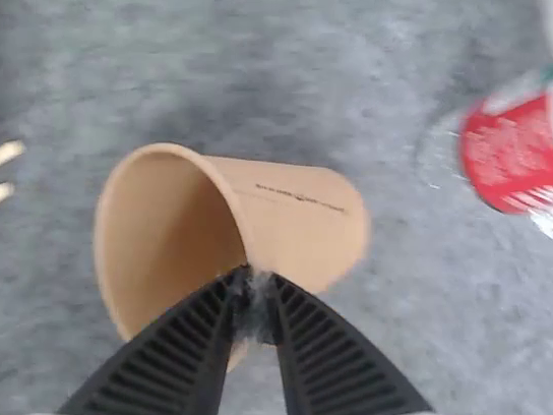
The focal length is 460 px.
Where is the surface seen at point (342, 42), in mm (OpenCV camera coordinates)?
(37, -93, 258)

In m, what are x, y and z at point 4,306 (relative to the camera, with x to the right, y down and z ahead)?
(-0.107, 0.039, 0.183)

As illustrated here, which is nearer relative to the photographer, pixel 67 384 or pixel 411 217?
pixel 67 384

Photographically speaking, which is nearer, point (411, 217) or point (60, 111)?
point (60, 111)

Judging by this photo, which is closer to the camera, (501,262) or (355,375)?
(355,375)

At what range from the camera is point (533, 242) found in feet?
0.991

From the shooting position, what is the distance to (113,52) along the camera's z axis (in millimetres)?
216

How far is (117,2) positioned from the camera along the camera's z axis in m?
0.221

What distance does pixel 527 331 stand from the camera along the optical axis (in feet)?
0.944

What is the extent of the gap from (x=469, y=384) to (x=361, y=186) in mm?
134

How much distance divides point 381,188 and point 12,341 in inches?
7.77

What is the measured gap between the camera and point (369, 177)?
25.6 cm

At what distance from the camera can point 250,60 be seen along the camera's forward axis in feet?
0.781

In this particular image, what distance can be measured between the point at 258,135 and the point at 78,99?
0.274 ft

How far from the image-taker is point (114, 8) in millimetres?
220

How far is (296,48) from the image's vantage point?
24.8 cm

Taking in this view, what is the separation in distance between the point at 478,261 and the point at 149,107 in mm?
214

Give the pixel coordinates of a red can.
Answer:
[524,159]
